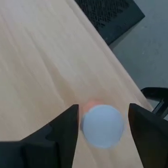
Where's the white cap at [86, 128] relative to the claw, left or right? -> left
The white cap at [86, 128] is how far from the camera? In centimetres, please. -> 9.2 centimetres
